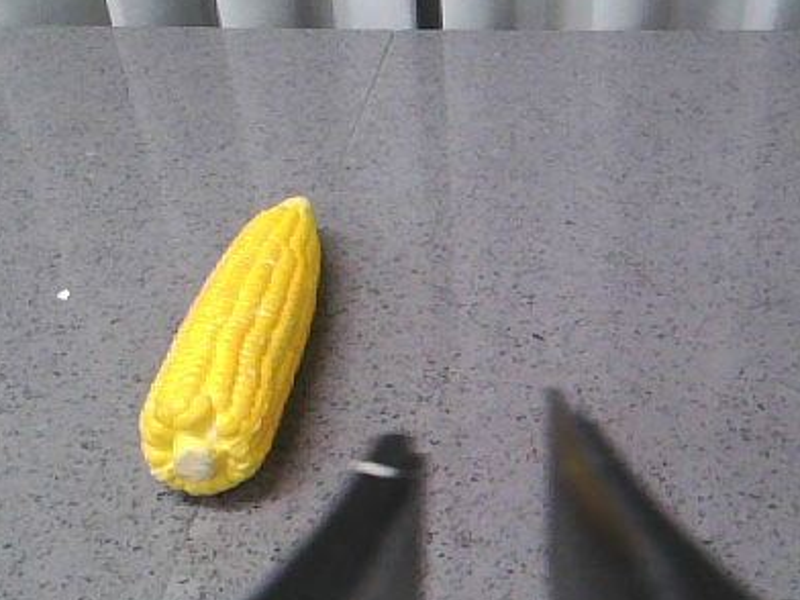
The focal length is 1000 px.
What's the depth of the corn @ (213, 413) in this frame? (in cm) Answer in a sentence.
Answer:
From the look of it, the corn @ (213, 413) is 35.6 centimetres from the camera.
What's the sideways correction so the jaws line up with the corn @ (213, 413)? (in cm) Answer in a sentence.
Answer:
With respect to the gripper tips, the lateral displacement of the corn @ (213, 413) is 9.6 centimetres to the left.
